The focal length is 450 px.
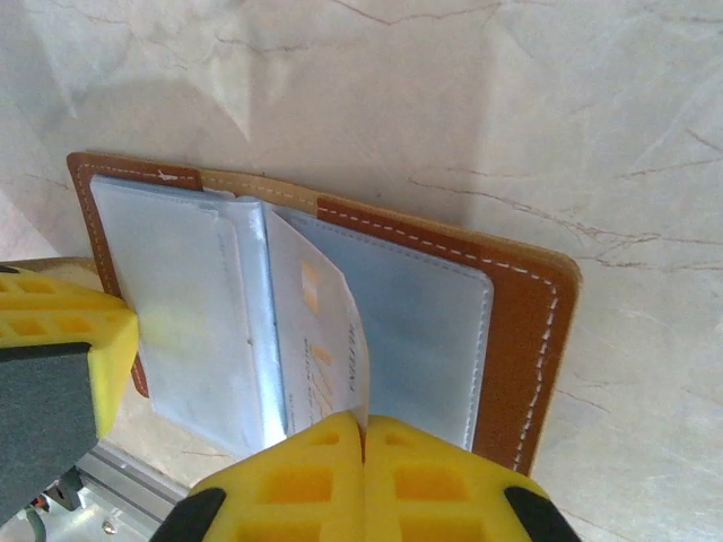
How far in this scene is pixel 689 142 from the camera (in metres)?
0.073

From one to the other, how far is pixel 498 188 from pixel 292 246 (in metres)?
0.051

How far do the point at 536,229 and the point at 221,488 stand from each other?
74 millimetres

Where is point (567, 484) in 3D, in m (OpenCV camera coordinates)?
(0.055, 0.055, 0.114)

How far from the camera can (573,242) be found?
0.088 m

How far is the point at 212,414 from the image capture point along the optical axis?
0.157 meters

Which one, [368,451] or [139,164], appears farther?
[139,164]

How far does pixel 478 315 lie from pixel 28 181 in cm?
17.6

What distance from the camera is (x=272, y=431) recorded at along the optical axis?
0.146m

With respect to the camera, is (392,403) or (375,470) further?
(392,403)

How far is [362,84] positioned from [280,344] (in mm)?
75

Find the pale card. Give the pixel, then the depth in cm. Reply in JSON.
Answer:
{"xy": [322, 340], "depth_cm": 11.3}

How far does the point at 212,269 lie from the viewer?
4.96 inches

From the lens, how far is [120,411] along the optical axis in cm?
21.8

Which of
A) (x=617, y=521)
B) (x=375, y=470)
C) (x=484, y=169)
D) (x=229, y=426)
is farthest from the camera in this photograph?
(x=229, y=426)

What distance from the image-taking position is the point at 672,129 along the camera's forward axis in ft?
0.242

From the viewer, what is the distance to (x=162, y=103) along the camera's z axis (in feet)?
0.401

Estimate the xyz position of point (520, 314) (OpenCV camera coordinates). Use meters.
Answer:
(0.033, 0.008, 0.089)
